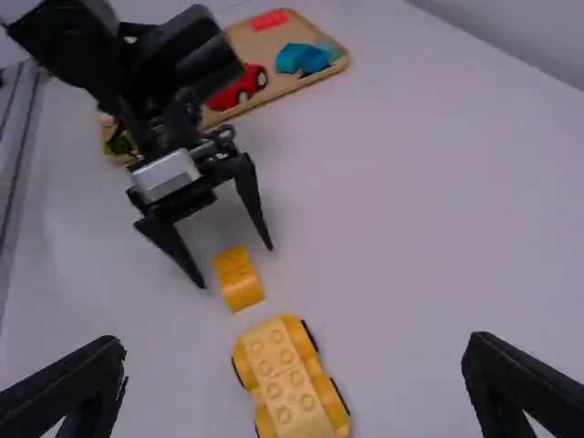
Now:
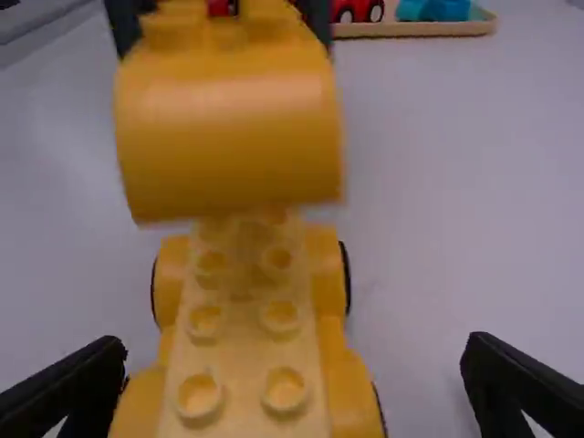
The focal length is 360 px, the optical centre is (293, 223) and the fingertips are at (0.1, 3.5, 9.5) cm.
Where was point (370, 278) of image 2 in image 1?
[322, 322]
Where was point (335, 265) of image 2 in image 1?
[303, 338]
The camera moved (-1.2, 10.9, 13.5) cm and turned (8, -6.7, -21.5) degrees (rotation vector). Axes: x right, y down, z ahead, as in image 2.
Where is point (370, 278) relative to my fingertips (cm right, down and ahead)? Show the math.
Match in image 1: (322, 322)
Lens distortion: small
With the camera's turn undone = (322, 322) rotated by (-8, 6.7, 21.5) degrees = (316, 391)
Disparity in y = 391 - 278 = 113 px
Pixels from centre = 391 - 223 = 168 px
Depth = (focal length * move down - pixels from centre * move ahead) / disparity = (360 * 10.9 - 168 * 13.5) / 113 = (3924 - 2268) / 113 = 1656 / 113 = 14.7 cm
Right of the camera = (x - centre x) * depth / focal length = (370 - 293) * 14.7 / 360 = 3.1 cm
Down from the camera = (y - centre y) * depth / focal length = (278 - 223) * 14.7 / 360 = 2.2 cm
From the fingertips = (right, down, depth) - fingertips = (3.1, 2.2, 14.7) - (0.1, 3.5, 9.5) = (3.0, -1.3, 5.2) cm
Between the fingers? no
